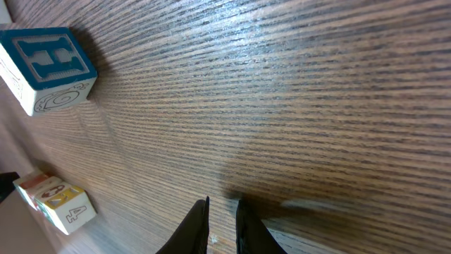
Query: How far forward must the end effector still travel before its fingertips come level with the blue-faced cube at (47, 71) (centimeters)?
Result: 3.2 centimeters
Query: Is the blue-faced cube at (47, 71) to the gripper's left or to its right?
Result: Left
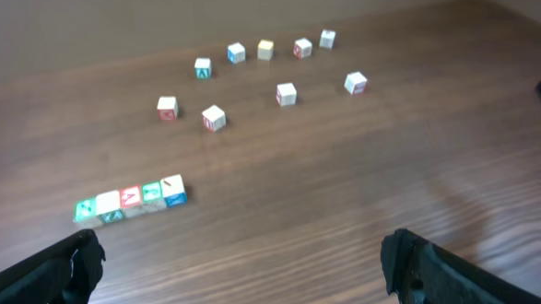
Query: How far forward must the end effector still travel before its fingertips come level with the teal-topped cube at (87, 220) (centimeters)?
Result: 24.4 centimeters
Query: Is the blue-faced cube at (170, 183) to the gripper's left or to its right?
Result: Left
